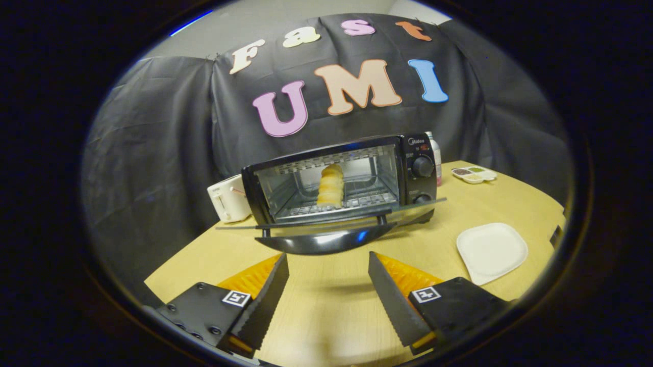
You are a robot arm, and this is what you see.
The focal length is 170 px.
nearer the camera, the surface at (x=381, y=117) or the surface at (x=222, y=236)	The surface at (x=222, y=236).
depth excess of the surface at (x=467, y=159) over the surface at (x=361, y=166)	165 millimetres.
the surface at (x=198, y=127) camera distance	645 millimetres.
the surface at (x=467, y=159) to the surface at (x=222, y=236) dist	1145 millimetres.
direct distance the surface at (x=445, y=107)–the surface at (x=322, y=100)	611 millimetres.
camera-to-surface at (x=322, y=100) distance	661 millimetres.
